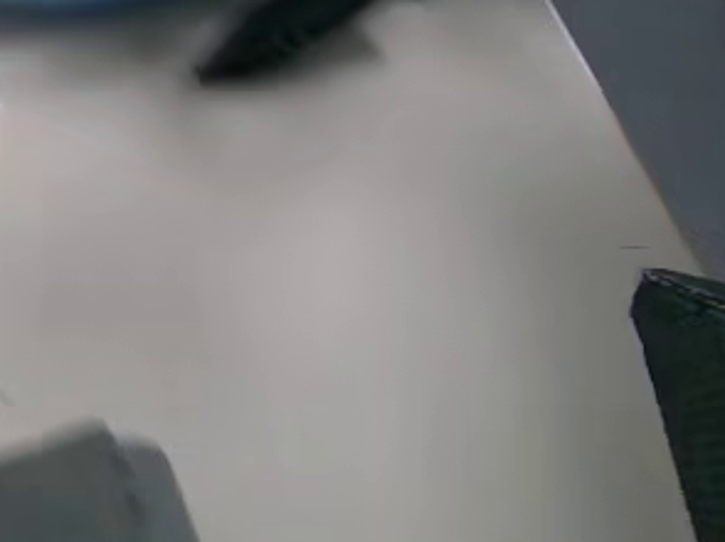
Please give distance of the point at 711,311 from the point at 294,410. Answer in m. 0.156
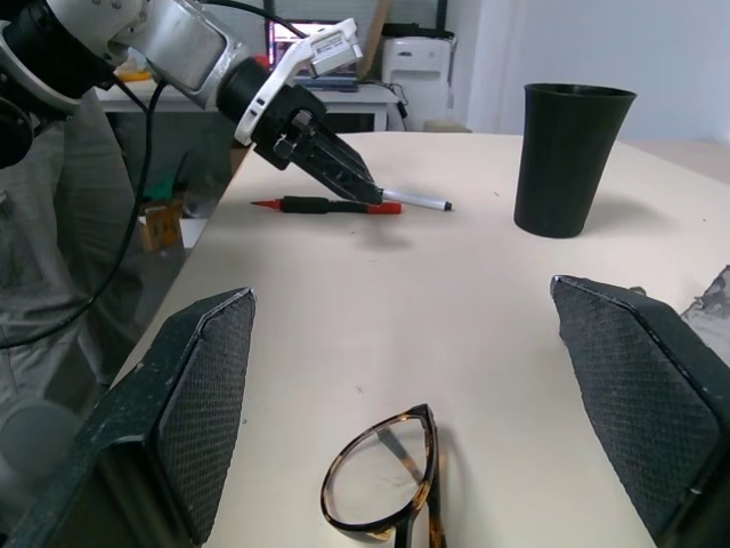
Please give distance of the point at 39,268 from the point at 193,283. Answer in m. 0.731
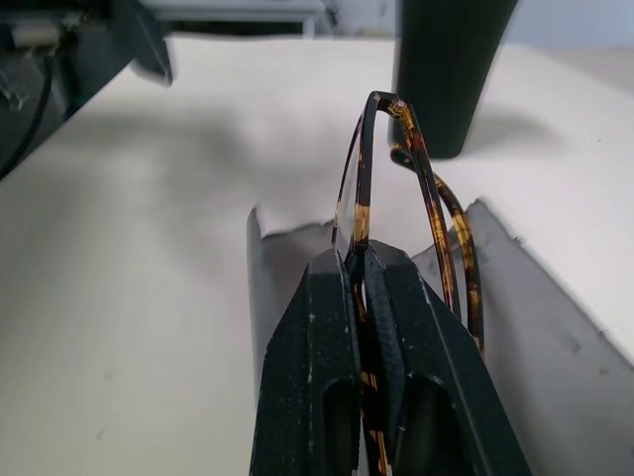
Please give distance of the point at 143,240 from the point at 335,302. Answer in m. 0.176
